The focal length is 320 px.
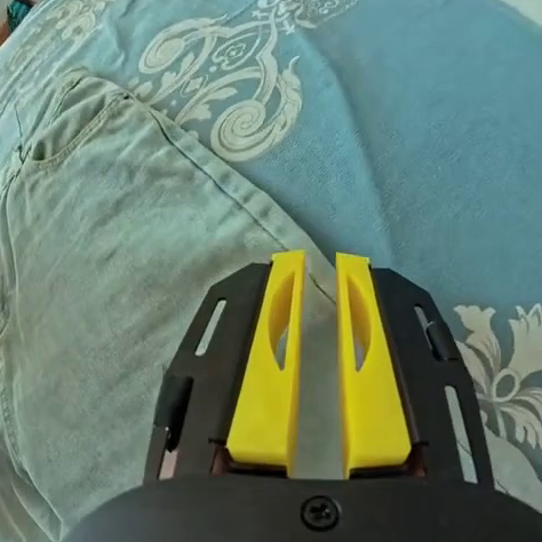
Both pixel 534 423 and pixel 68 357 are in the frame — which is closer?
pixel 534 423

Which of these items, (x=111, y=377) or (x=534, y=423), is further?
(x=111, y=377)

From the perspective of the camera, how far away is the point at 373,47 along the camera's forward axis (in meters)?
0.262

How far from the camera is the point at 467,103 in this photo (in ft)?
0.752

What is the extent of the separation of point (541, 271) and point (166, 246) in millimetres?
297

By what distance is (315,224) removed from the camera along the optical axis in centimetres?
24.2

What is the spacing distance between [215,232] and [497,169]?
0.235 metres

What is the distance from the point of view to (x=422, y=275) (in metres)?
0.216

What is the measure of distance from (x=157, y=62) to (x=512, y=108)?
0.387 m

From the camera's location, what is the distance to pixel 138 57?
13.28 inches

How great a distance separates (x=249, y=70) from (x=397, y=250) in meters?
0.231

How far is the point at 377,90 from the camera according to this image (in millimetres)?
251

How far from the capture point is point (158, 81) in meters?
0.317

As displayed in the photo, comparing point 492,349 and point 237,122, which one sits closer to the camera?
point 492,349

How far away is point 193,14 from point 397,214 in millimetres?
366

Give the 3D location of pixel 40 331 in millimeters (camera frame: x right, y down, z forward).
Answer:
(-223, 56, 266)

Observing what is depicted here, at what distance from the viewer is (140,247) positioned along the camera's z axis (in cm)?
25.4

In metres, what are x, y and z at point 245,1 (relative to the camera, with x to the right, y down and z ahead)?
(-0.045, -0.331, 0.317)

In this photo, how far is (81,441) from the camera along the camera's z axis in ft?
0.765

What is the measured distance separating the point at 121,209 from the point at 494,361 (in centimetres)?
32.5

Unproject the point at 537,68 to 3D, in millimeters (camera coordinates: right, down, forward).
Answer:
(268, -216, 216)
